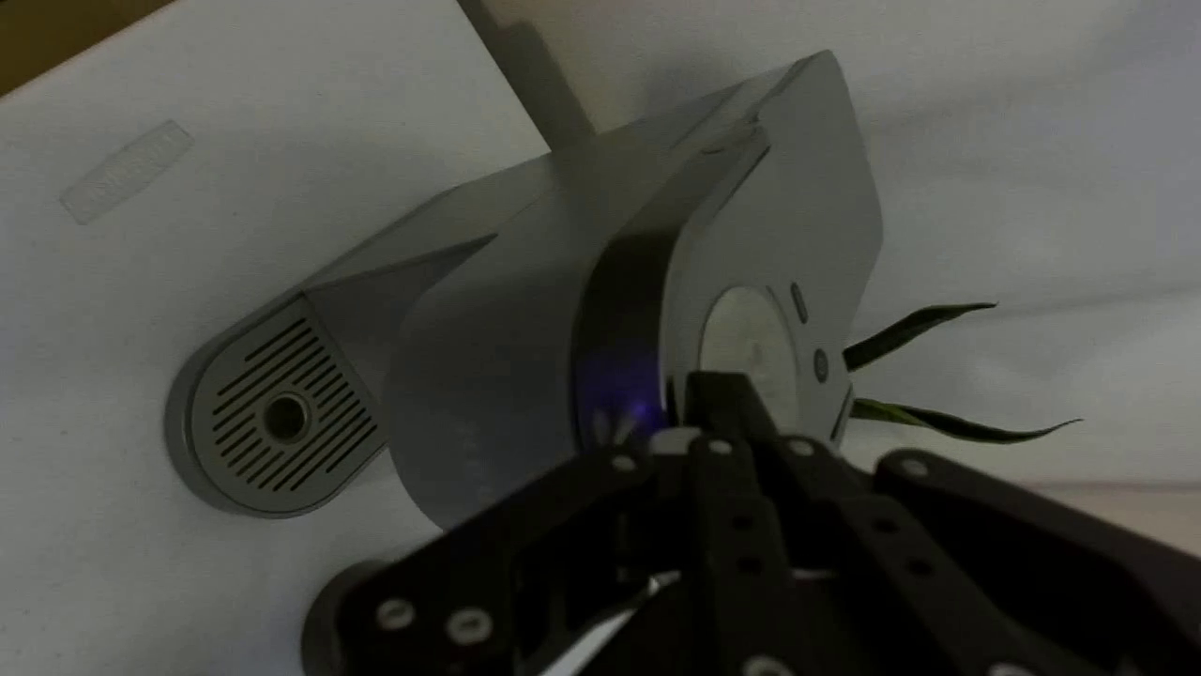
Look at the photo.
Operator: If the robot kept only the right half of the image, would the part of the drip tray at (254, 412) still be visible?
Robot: no
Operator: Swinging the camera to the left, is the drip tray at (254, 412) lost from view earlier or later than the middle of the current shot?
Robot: later
